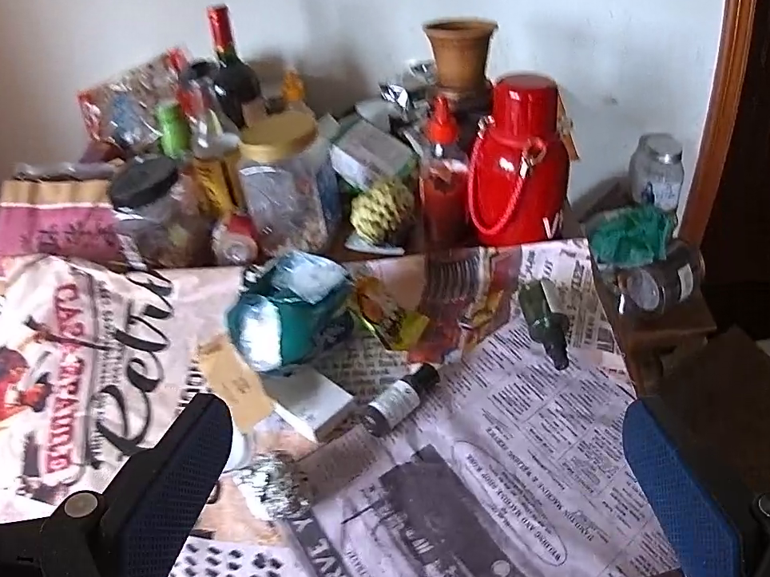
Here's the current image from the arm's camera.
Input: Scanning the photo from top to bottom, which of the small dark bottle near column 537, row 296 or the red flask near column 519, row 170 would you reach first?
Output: the red flask
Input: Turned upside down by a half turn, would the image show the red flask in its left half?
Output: yes
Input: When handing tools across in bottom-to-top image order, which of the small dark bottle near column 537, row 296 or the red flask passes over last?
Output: the red flask
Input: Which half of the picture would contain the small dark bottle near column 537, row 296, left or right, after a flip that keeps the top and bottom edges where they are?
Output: left
